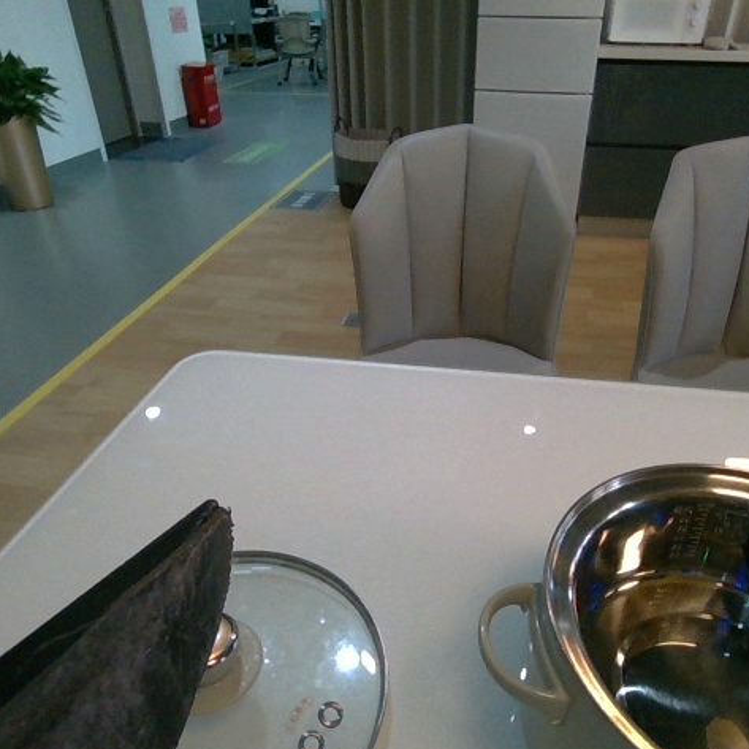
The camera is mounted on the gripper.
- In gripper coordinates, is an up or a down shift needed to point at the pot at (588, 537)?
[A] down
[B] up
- A
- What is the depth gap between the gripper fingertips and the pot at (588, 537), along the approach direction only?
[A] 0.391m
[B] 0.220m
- B
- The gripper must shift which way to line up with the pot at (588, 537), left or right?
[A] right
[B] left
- A
